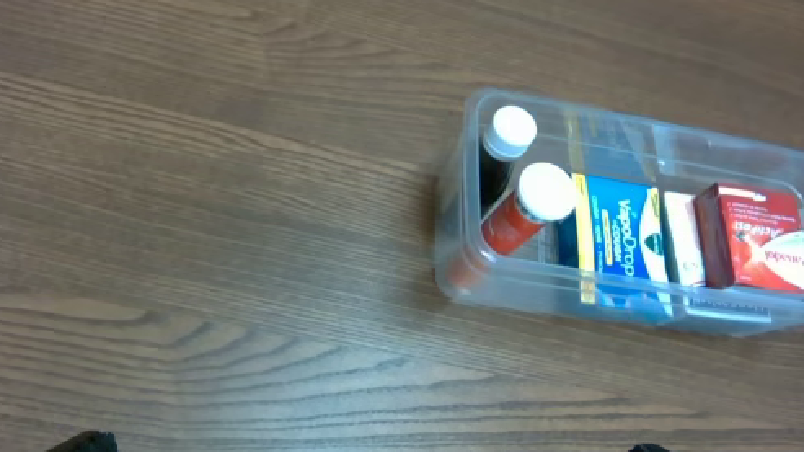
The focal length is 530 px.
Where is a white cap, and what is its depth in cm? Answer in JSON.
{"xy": [509, 134], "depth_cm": 32.9}
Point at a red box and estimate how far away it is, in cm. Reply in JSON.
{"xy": [749, 219], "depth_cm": 40.5}
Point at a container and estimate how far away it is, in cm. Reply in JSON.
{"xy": [607, 144], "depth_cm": 39.9}
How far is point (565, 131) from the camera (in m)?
0.39
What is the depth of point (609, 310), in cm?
40.1
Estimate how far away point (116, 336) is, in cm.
35.0
